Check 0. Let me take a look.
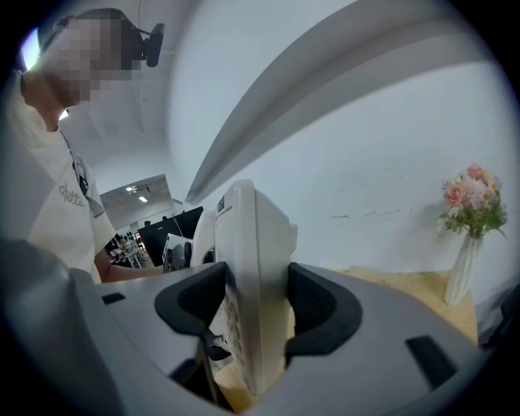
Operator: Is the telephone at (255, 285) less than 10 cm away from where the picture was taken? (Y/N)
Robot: Y.
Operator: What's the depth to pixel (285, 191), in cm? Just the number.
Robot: 56.2
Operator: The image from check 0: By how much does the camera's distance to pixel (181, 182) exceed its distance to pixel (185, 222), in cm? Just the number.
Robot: 51.9
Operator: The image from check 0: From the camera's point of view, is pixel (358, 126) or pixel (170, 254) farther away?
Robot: pixel (358, 126)
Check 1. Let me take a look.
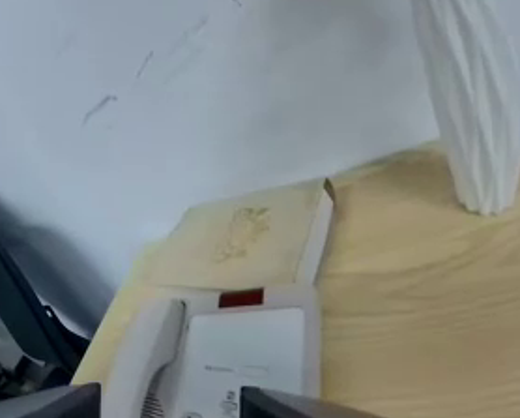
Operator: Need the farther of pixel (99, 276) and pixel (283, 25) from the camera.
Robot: pixel (99, 276)
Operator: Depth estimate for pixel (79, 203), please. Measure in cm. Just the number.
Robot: 49.4
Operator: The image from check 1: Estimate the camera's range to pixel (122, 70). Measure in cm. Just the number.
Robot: 33.5
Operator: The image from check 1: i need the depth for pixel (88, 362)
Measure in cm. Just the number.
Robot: 33.1
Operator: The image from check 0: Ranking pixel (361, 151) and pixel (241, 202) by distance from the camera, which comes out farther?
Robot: pixel (361, 151)
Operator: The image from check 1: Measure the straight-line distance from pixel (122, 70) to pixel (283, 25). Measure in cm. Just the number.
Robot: 20.8
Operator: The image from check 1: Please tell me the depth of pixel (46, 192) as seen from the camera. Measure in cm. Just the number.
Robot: 48.6
